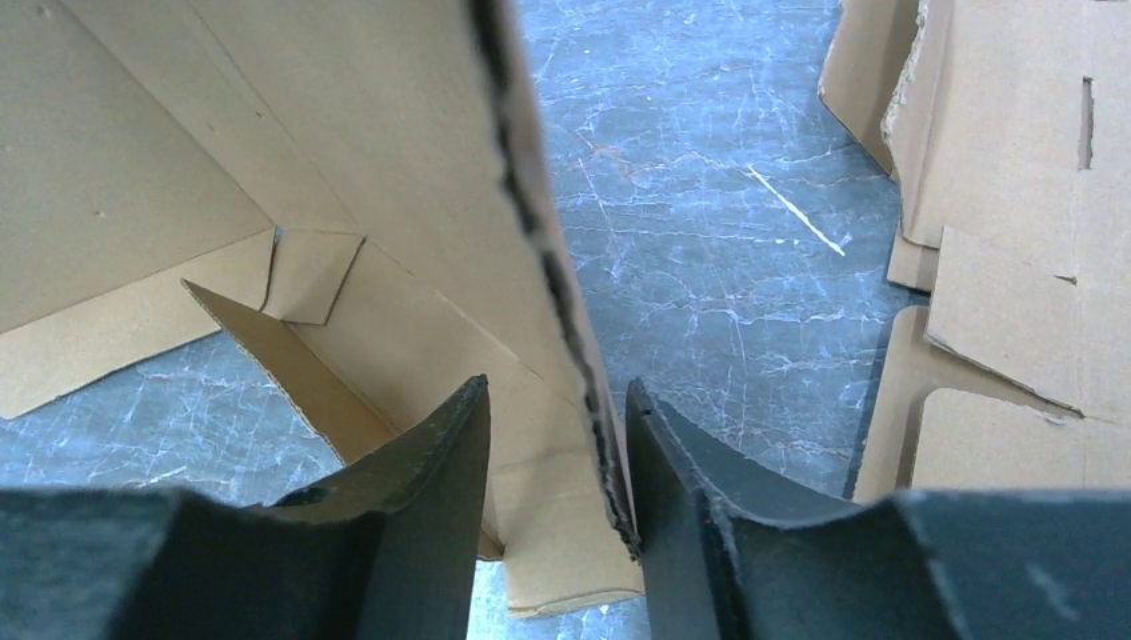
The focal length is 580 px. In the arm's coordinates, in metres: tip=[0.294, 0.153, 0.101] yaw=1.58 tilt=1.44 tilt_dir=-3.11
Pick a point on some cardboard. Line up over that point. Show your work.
Cardboard: pixel (222, 126)
Going straight down, the gripper lands at: (601, 484)
Error right in the image ≈ -0.156 m
Error up in the image ≈ 0.145 m
Image right, in the arm's axes = (cos(yaw), sin(yaw)) = (cos(1.58), sin(1.58)) = (-0.009, 1.000)
Image up, in the arm's axes = (-sin(yaw), cos(yaw)) = (-1.000, -0.009)
Move = error right × image right + error up × image up = -0.156 × (-0.009, 1.000) + 0.145 × (-1.000, -0.009) = (-0.144, -0.157) m
Goal = tip + move = (0.294, 0.153) + (-0.144, -0.157) = (0.150, -0.004) m
Distance to move = √((-0.144)² + (-0.157)²) = 0.213 m
Lined up to begin with (within 0.02 m)? 0.213 ≥ 0.02, so no
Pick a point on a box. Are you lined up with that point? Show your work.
Box: pixel (975, 87)
Going straight down, the gripper lands at: (601, 484)
Error right in the image ≈ 0.192 m
Error up in the image ≈ 0.180 m
Image right, in the arm's axes = (cos(yaw), sin(yaw)) = (cos(1.58), sin(1.58)) = (-0.009, 1.000)
Image up, in the arm's axes = (-sin(yaw), cos(yaw)) = (-1.000, -0.009)
Move = error right × image right + error up × image up = 0.192 × (-0.009, 1.000) + 0.180 × (-1.000, -0.009) = (-0.182, 0.190) m
Goal = tip + move = (0.294, 0.153) + (-0.182, 0.190) = (0.112, 0.343) m
Distance to move = √((-0.182)² + 0.190²) = 0.263 m
Lined up (within 0.02 m)? 0.263 ≥ 0.02, so no
